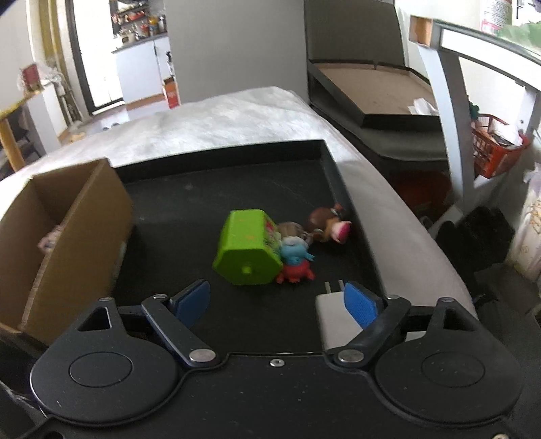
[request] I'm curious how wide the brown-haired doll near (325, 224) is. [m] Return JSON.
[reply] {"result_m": 0.04}
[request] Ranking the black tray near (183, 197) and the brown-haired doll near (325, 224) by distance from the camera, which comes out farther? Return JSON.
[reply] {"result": "black tray"}
